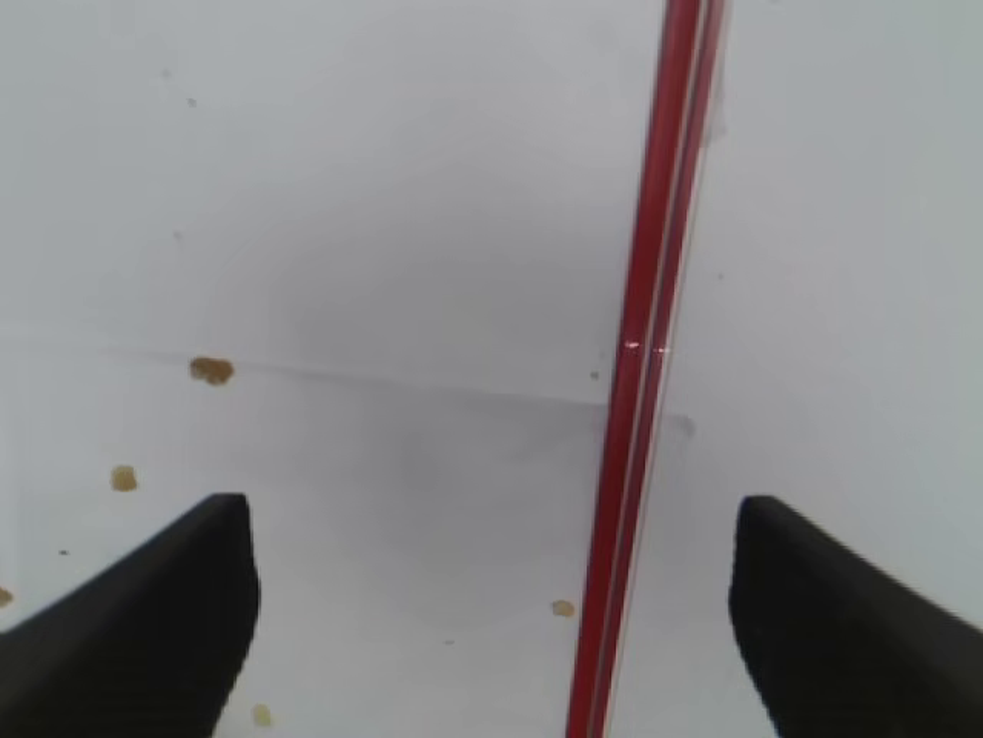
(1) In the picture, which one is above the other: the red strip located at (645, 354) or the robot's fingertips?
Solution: The red strip located at (645, 354).
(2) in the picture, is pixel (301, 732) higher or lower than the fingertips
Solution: Lower.
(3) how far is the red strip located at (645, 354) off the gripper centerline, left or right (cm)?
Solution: 3.5 cm right.
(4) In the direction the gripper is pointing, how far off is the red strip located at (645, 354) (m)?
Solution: 0.058 m.
